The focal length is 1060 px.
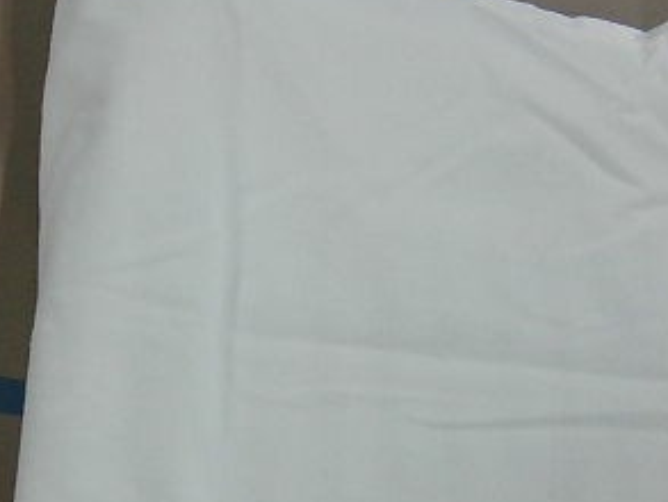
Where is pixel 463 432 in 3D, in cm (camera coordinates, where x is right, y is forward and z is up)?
(4.1, 34.7, -5.8)

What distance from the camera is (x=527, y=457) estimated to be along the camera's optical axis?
355 millimetres

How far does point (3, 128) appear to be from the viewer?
311 millimetres

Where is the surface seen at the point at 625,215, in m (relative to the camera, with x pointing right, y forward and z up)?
(0.108, 0.410, 0.013)

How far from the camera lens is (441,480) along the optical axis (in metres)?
0.34

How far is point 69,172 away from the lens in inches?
12.04

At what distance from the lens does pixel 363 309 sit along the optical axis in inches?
13.60

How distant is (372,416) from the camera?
0.33 m

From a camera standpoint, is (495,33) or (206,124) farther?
(495,33)

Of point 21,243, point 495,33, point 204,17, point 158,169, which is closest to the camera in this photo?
point 21,243

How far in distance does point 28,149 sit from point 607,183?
21.8cm

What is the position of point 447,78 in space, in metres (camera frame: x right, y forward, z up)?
(0.041, 0.394, 0.063)

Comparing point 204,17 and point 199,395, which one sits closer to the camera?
point 199,395

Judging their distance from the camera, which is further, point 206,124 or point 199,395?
point 206,124

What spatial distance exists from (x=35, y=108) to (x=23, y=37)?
24 millimetres

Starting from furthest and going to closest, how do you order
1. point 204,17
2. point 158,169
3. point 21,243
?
point 204,17, point 158,169, point 21,243

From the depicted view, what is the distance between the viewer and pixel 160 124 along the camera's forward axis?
33.4cm

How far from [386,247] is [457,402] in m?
0.06

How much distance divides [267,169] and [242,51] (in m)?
0.04

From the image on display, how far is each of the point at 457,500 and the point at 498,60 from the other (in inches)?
6.58

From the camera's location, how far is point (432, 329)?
355 millimetres

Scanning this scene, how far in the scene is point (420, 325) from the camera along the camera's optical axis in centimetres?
35.3
